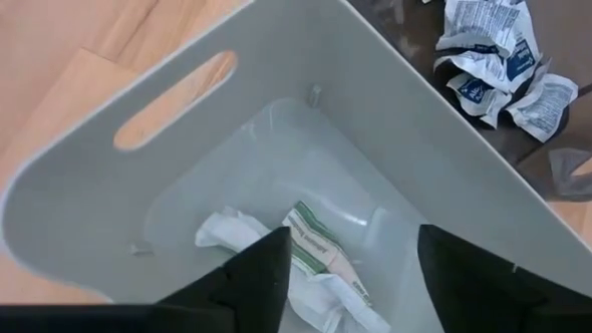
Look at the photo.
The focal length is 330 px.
to reach the pale grey plastic tray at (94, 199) do the jaws go right? Return a boolean.
false
How far off is the small white packet at (483, 99) from the hand's fingertips? Tell me briefly.
Approximately 147 mm.
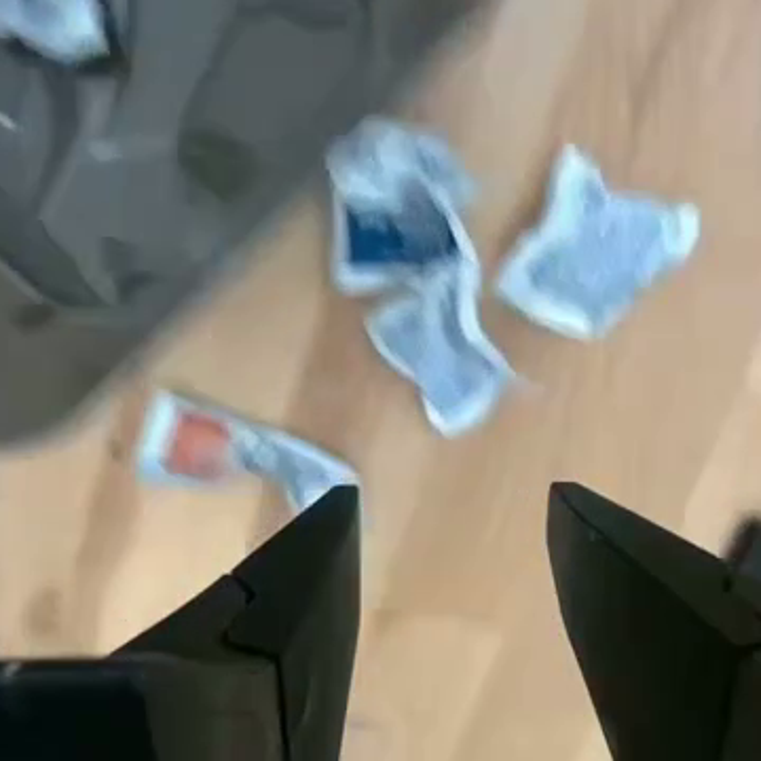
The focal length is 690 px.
to reach the small white packet at (614, 239) do the jaws go right? Return a boolean.
true
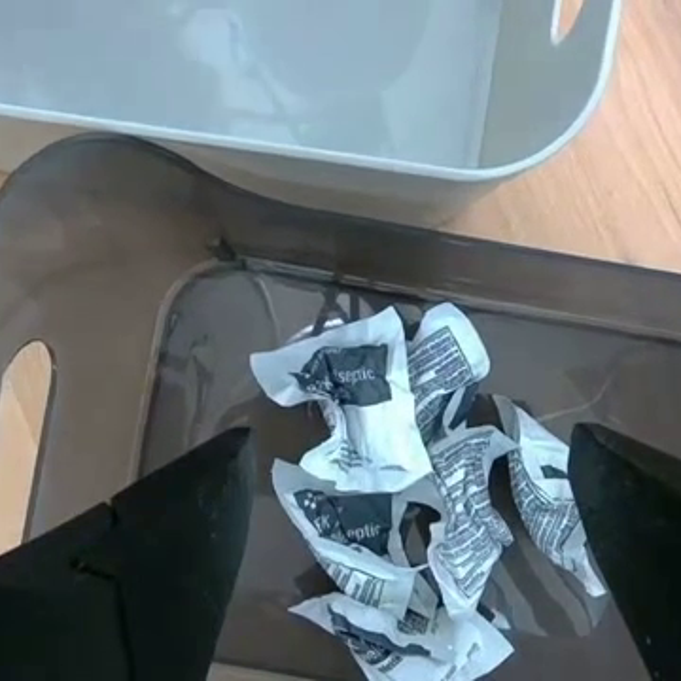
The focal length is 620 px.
to reach the dark translucent tray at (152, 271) do the jaws go right? Return a boolean.
false
